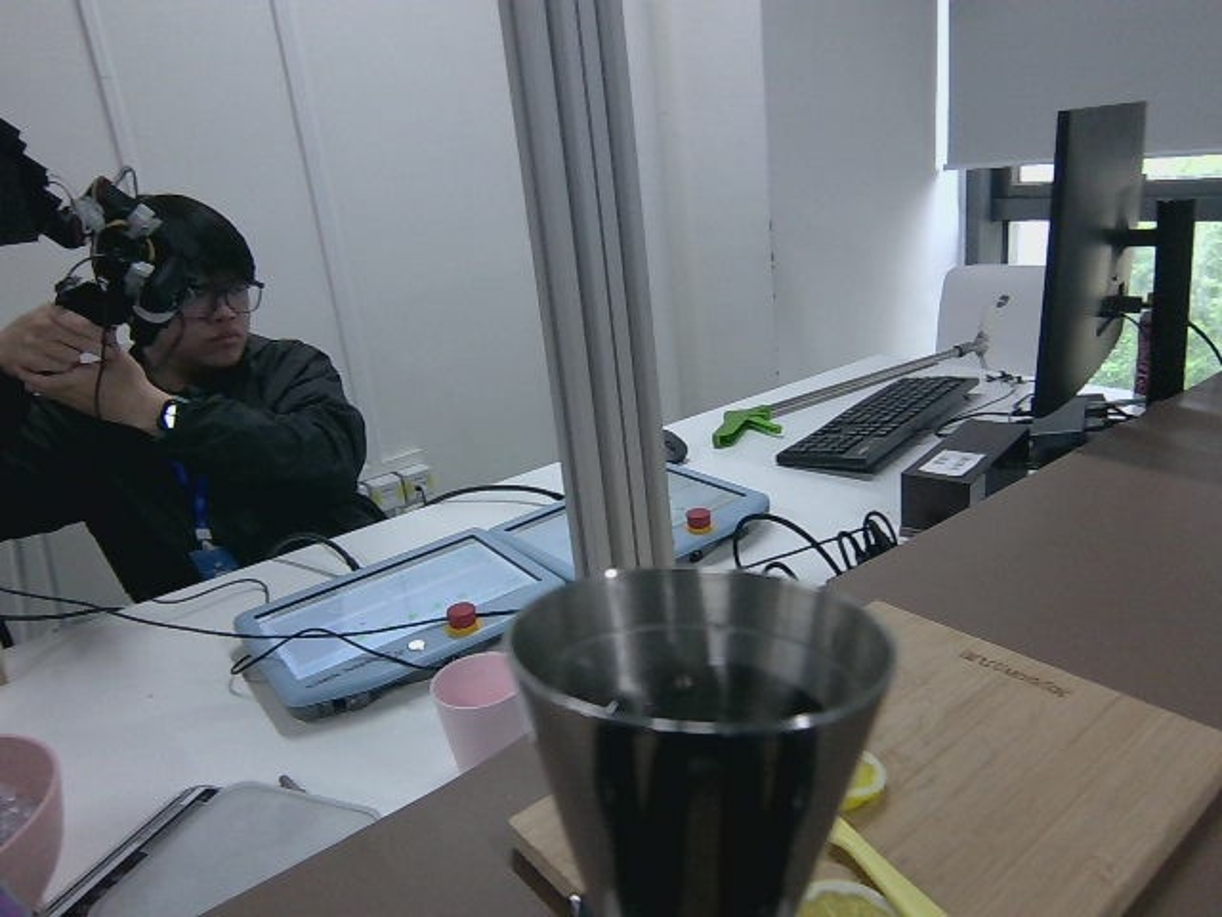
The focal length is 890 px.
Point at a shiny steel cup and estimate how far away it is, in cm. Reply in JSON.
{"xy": [680, 749], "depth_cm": 15.3}
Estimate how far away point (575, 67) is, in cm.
48.3
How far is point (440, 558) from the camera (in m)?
1.02
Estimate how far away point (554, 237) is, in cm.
48.4
